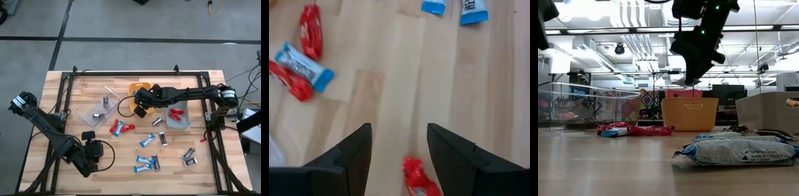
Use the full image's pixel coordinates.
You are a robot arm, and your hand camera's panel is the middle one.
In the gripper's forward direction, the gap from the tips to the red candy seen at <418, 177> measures 0.058 m.
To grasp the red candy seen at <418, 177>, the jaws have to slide right.
